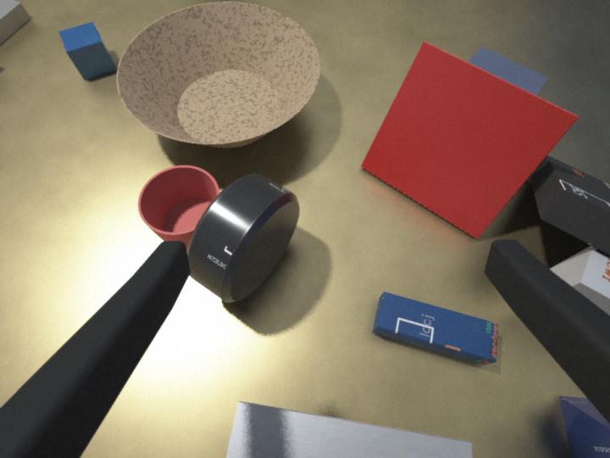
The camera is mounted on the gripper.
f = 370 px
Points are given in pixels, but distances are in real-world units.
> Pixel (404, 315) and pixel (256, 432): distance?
5.2 inches
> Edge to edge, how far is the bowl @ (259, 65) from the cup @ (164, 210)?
0.7 inches
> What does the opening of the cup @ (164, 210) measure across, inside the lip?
2.1 inches
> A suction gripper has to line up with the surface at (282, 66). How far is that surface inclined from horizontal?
54 deg
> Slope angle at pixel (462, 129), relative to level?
58 deg
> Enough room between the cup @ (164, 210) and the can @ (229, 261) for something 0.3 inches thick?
yes
